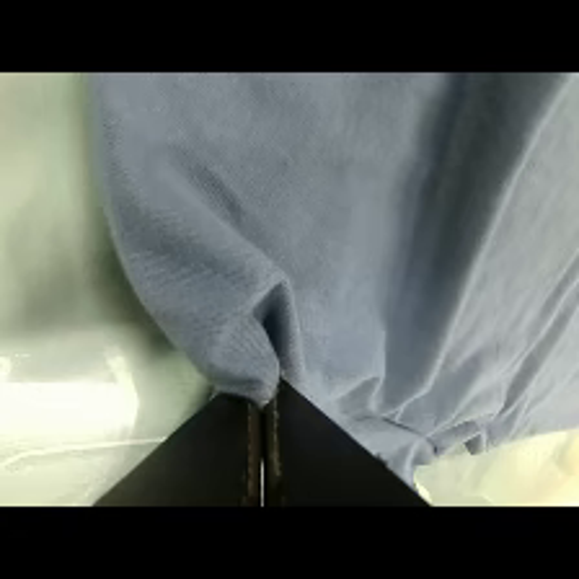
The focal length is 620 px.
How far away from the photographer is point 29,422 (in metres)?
0.153

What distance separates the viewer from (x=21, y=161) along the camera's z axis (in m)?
0.122

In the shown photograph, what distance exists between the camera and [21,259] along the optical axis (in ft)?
0.432

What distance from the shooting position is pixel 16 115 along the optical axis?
118mm
